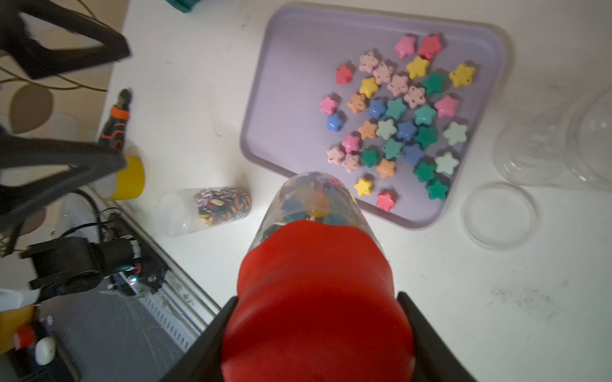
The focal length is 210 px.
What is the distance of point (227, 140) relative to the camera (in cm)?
37.5

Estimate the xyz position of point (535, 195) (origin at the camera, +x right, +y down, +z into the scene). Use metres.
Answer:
(0.238, 0.009, 0.227)

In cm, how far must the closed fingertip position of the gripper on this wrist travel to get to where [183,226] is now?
22.4

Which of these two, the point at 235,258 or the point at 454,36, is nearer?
the point at 454,36

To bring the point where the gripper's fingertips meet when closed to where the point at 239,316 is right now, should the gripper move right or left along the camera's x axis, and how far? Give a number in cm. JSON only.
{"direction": "left", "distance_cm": 2.5}

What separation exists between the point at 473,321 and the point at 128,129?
27.28 inches

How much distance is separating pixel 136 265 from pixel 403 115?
56.6 cm

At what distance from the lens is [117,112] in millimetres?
460

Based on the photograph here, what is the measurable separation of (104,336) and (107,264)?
0.27m

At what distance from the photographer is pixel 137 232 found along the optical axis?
463 millimetres

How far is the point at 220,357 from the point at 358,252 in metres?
0.06

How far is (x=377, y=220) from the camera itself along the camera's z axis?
11.28 inches

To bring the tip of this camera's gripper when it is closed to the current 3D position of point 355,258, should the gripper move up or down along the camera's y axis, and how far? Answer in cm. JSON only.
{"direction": "up", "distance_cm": 2.6}

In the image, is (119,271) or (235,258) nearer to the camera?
(235,258)

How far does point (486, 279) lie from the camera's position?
0.802 ft

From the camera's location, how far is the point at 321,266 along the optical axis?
0.07m

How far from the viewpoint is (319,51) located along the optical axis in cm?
30.5

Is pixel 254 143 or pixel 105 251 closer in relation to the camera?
pixel 254 143

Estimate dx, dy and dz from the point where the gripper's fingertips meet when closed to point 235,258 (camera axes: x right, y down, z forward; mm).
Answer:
(-134, 66, 281)

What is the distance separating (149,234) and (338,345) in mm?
534

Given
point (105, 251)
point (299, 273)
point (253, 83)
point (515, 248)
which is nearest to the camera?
point (299, 273)

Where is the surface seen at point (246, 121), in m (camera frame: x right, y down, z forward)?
(-0.106, -0.102, 0.355)

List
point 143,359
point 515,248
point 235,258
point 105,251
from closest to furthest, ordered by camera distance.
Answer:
point 515,248 → point 235,258 → point 105,251 → point 143,359

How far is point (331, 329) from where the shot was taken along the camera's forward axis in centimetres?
6.5

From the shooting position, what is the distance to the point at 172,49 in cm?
41.8

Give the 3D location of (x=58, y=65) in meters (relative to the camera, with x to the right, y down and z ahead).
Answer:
(-0.212, -0.095, 0.179)

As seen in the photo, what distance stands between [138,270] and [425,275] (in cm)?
53.9
